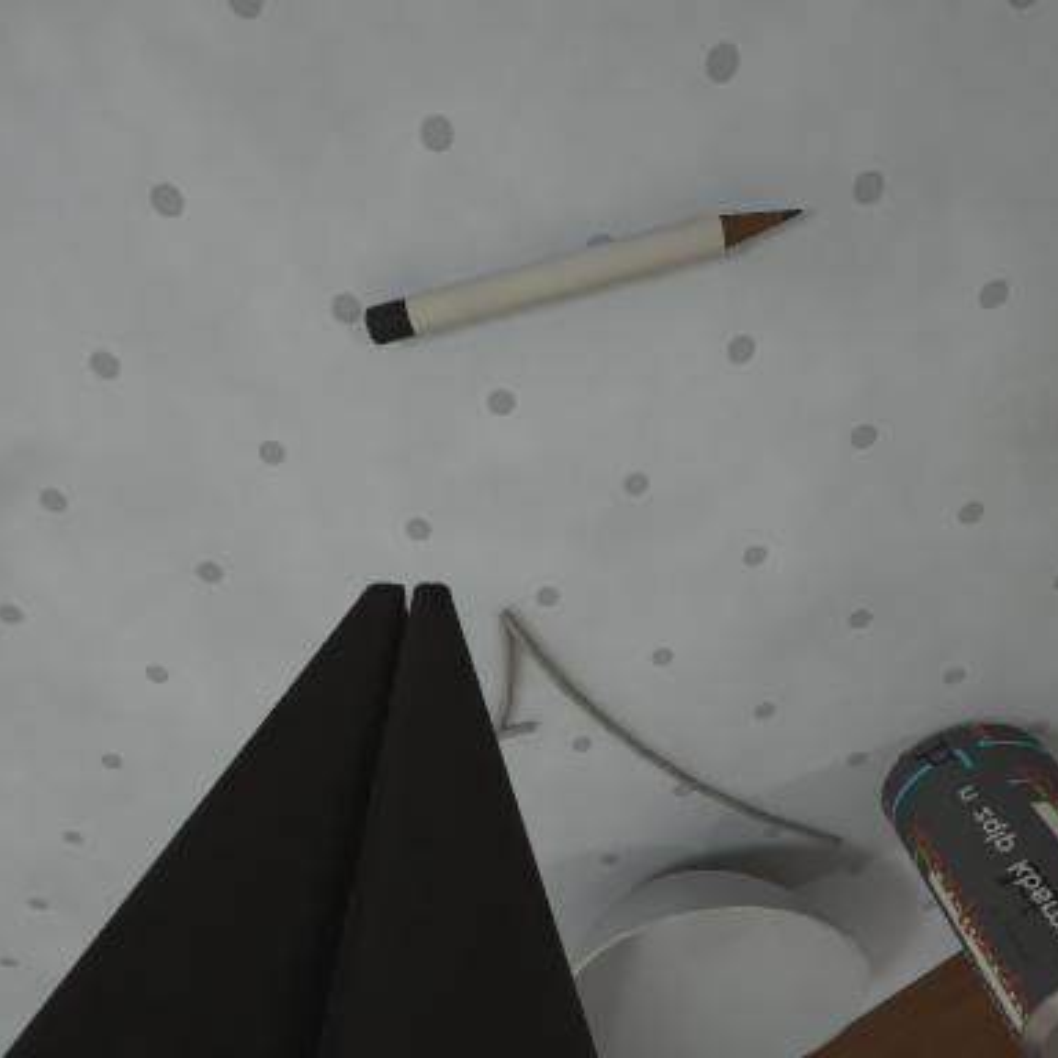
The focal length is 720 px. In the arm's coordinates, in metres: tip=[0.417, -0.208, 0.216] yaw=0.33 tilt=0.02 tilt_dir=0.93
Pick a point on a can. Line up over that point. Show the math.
Can: at (1053, 902)
Spot straight below the gripper: (463, 309)
Offset right in the image ~ 0.201 m
Offset up in the image ~ -0.186 m
Image right, in the arm's axes = (cos(yaw), sin(yaw)) = (cos(0.33), sin(0.33)) = (0.946, 0.324)
Image up, in the arm's axes = (-sin(yaw), cos(yaw)) = (-0.324, 0.946)
Move = offset right * image right + offset up * image up = 0.201 * (0.946, 0.324) + (-0.186) * (-0.324, 0.946) = (0.250, -0.111) m
Target = tip + move = (0.417, -0.208) + (0.250, -0.111) = (0.667, -0.319) m
Distance to move = sqrt(0.250**2 + (-0.111)**2) = 0.274 m
Lined up to begin with (within 0.02 m)? 0.274 >= 0.02, so no
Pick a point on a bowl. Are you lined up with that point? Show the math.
Bowl: at (717, 971)
Spot straight below the gripper: (463, 309)
Offset right in the image ~ 0.129 m
Offset up in the image ~ -0.355 m
Image right, in the arm's axes = (cos(yaw), sin(yaw)) = (cos(0.33), sin(0.33)) = (0.946, 0.324)
Image up, in the arm's axes = (-sin(yaw), cos(yaw)) = (-0.324, 0.946)
Move = offset right * image right + offset up * image up = 0.129 * (0.946, 0.324) + (-0.355) * (-0.324, 0.946) = (0.237, -0.294) m
Target = tip + move = (0.417, -0.208) + (0.237, -0.294) = (0.654, -0.502) m
Distance to move = sqrt(0.237**2 + (-0.294)**2) = 0.378 m
Lined up (within 0.02 m)? 0.378 >= 0.02, so no
